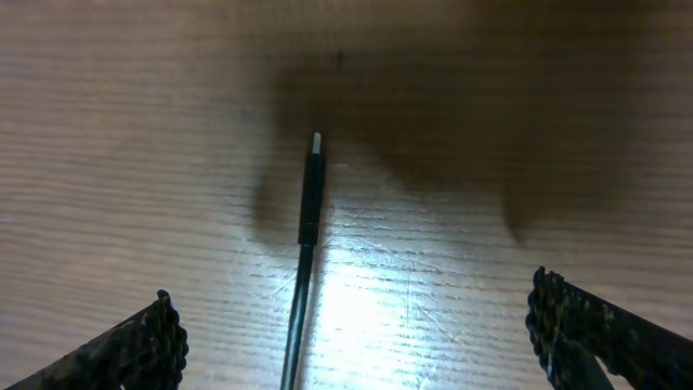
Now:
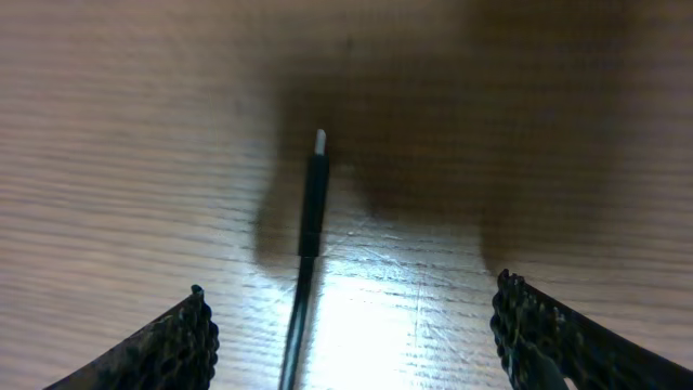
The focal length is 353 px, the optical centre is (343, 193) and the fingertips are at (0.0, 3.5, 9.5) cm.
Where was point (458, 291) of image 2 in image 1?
[445, 276]
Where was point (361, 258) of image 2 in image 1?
[356, 248]
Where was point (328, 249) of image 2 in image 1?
[326, 240]
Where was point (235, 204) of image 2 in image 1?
[242, 201]
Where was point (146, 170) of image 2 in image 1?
[163, 172]
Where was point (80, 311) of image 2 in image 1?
[103, 302]
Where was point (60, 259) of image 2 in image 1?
[85, 255]
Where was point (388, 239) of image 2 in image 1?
[380, 230]
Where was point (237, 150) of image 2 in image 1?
[243, 152]
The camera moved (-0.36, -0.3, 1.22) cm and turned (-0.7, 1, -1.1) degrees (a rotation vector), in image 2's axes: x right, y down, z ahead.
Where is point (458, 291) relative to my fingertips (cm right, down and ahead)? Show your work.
Same point in image 1: (445, 276)
Lens distortion: small
With the camera's turn undone = (445, 276) rotated by (0.7, -1, 1.1) degrees = (437, 273)
Disparity in x = 437 − 458 = -21 px
Pixels from centre = 437 − 343 = 94 px
Depth = (focal length × move right − pixels from centre × move ahead) ÷ disparity = (353 × (-0.36) − 94 × 1.22) ÷ (-21) = (-127.08 − 114.68) ÷ (-21) = -241.76 ÷ (-21) = 11.5 cm
Right of the camera = (x − centre x) × depth ÷ focal length = (458 − 343) × 11.5 ÷ 353 = 3.7 cm
Down from the camera = (y − centre y) × depth ÷ focal length = (291 − 193) × 11.5 ÷ 353 = 3.2 cm
Offset = (right, down, depth) − fingertips = (3.7, 3.2, 11.5) − (0.0, 3.5, 9.5) = (3.7, -0.3, 2.0) cm
Would closing now pinch that exact spot? no
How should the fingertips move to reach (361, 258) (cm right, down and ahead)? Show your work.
Same point in image 1: (356, 248)
Lens distortion: small
With the camera's turn undone = (356, 248) rotated by (0.7, -1, 1.1) degrees = (349, 244)
Disparity in y = 244 − 258 = -14 px
Pixels from centre = 244 − 193 = 51 px
Depth = (focal length × move down − pixels from centre × move ahead) ÷ disparity = (353 × (-0.3) − 51 × 1.22) ÷ (-14) = (-105.9 − 62.22) ÷ (-14) = -168.12 ÷ (-14) = 12.0 cm
Right of the camera = (x − centre x) × depth ÷ focal length = (361 − 343) × 12.0 ÷ 353 = 0.6 cm
Down from the camera = (y − centre y) × depth ÷ focal length = (258 − 193) × 12.0 ÷ 353 = 2.2 cm
Offset = (right, down, depth) − fingertips = (0.6, 2.2, 12.0) − (0.0, 3.5, 9.5) = (0.6, -1.3, 2.5) cm
Would closing now pinch that exact spot? no
